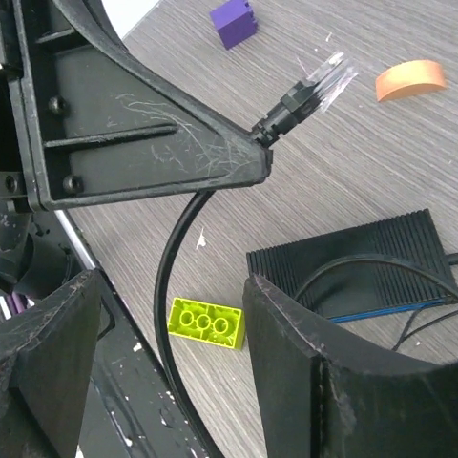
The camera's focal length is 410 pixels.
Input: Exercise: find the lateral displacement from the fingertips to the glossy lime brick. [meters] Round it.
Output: Right 0.03 m
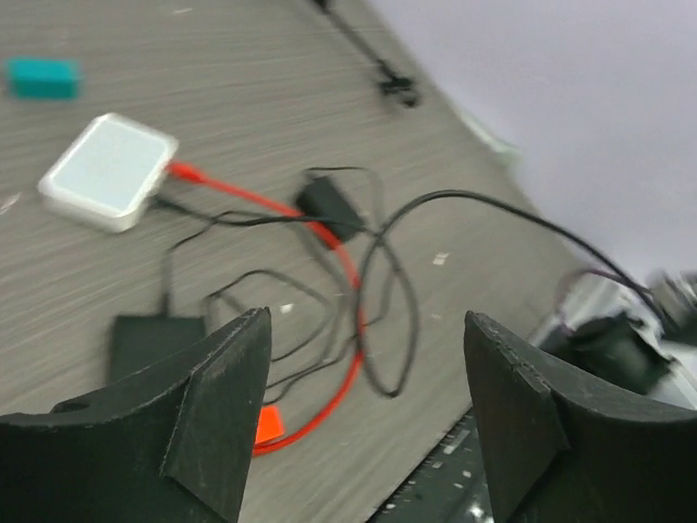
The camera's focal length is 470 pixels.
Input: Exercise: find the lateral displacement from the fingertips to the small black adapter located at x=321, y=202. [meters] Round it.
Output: Left 0.05 m
